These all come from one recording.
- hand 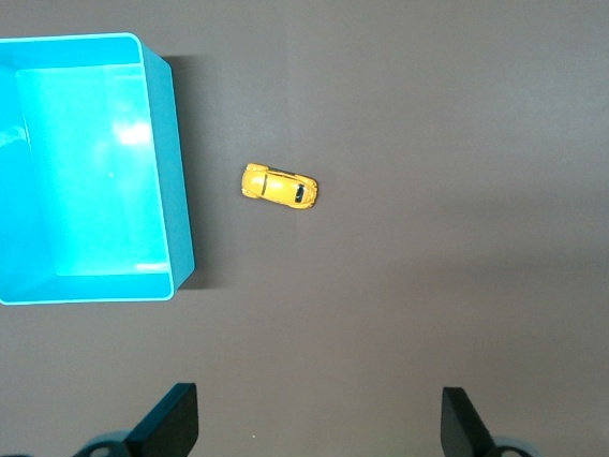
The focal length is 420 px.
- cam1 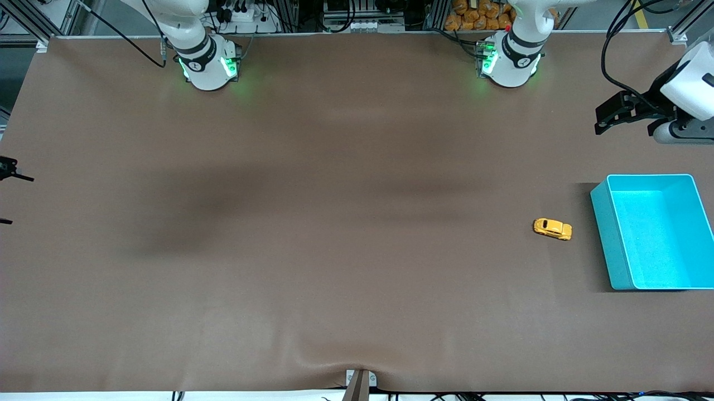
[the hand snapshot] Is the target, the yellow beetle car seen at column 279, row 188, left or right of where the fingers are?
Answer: left
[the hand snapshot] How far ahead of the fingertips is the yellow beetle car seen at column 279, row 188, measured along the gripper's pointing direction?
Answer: 0.416 meters
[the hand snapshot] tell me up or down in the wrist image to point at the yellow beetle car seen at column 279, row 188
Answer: up
